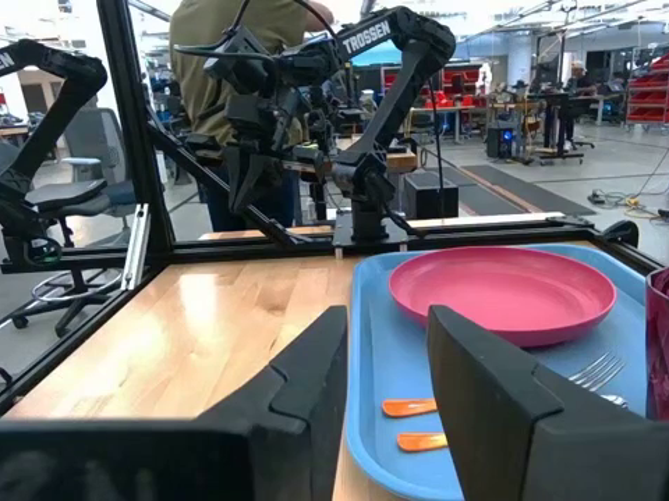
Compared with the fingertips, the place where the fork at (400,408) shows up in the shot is lower.
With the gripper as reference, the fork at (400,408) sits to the right.
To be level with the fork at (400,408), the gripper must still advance 19.8 cm.
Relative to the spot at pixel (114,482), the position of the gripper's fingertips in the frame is higher.
